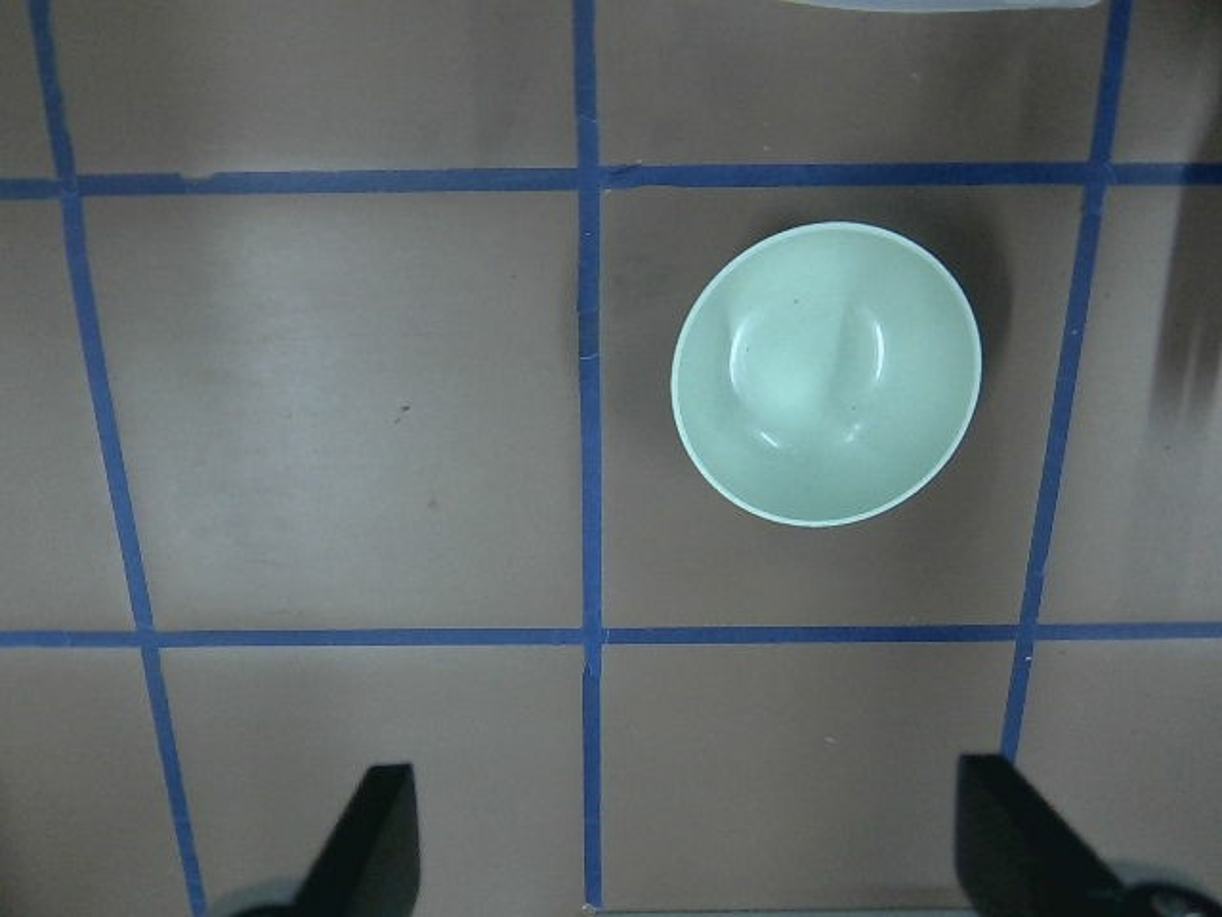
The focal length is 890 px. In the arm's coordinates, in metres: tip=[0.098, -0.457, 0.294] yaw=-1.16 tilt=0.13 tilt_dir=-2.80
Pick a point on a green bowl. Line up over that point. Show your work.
Green bowl: at (825, 377)
Spot straight below the gripper: (643, 430)
Gap right in the picture ≈ 0.090 m
Gap up in the picture ≈ 0.025 m
Picture right, in the arm's axes = (cos(yaw), sin(yaw)) = (cos(-1.16), sin(-1.16)) = (0.399, -0.917)
Picture up, in the arm's axes = (-sin(yaw), cos(yaw)) = (0.917, 0.399)
Move = gap right × picture right + gap up × picture up = 0.090 × (0.399, -0.917) + 0.025 × (0.917, 0.399) = (0.059, -0.073) m
Target = tip + move = (0.098, -0.457) + (0.059, -0.073) = (0.157, -0.530) m
Length of the move = √(0.059² + (-0.073)²) = 0.094 m
Lined up to begin with (within 0.02 m)? 0.094 ≥ 0.02, so no
